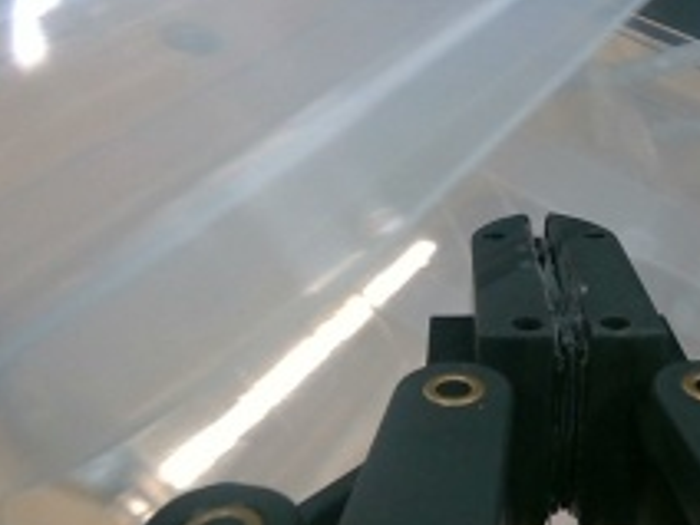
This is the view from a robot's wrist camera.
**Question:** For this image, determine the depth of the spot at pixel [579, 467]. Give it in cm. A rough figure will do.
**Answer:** about 8 cm

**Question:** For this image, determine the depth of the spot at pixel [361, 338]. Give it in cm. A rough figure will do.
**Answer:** about 35 cm

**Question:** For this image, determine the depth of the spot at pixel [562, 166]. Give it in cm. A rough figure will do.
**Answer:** about 42 cm

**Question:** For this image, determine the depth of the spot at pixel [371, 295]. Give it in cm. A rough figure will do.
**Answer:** about 36 cm

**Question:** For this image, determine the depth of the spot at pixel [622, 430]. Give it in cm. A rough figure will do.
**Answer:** about 8 cm

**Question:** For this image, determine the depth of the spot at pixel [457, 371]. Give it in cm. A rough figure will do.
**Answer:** about 8 cm

